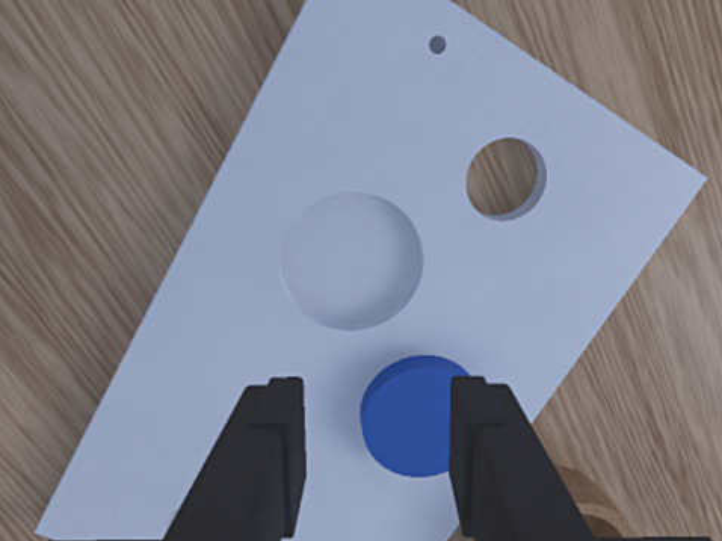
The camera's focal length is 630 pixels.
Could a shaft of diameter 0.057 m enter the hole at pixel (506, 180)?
Nope.
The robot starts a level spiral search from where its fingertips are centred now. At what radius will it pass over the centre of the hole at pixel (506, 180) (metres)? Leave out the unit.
0.066
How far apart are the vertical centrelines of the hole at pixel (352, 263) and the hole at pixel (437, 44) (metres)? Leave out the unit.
0.069
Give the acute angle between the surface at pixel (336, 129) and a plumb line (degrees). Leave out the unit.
90
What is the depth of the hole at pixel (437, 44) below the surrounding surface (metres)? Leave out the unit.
0.006
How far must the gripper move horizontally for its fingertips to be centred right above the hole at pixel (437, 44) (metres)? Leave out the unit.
0.088
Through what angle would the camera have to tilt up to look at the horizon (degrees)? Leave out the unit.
71
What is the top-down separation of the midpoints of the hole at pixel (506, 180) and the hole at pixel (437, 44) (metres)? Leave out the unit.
0.045
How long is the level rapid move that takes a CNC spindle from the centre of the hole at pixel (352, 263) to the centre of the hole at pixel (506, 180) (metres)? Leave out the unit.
0.054
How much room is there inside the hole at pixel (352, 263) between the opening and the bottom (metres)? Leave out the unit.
0.006
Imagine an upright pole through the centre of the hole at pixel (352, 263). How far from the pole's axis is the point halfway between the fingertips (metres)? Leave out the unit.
0.020
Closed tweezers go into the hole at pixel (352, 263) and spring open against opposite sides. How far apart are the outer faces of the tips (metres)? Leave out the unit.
0.046
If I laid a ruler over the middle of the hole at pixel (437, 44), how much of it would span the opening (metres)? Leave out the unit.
0.005
